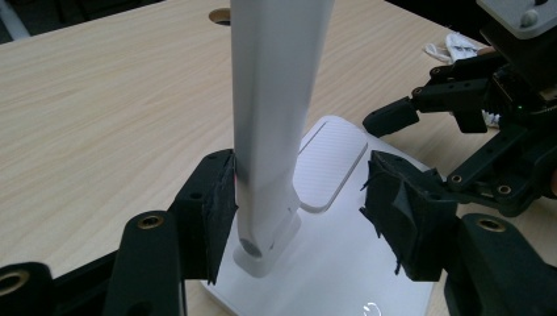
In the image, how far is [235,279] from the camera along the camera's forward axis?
0.165 meters

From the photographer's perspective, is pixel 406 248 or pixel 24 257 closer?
pixel 406 248

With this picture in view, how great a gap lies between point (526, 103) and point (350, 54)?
21.6 cm

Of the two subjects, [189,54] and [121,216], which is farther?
[189,54]

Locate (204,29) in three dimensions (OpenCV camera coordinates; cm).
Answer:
(-9.1, -15.8, 34.9)

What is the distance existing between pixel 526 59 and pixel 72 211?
0.938 feet

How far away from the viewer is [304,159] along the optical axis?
0.701 ft

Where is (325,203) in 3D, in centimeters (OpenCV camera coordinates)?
(3.2, 3.0, 19.5)

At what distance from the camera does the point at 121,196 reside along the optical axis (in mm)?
197

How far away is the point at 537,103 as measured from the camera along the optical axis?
157 mm

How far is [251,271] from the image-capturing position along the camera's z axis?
0.167 m

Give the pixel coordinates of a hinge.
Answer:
[254, 248]

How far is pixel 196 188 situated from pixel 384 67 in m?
0.318

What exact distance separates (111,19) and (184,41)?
10.2cm

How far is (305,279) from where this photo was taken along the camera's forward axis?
168mm

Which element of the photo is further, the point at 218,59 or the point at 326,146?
the point at 218,59

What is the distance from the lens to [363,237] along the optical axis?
188 mm

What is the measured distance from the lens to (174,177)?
0.695 ft
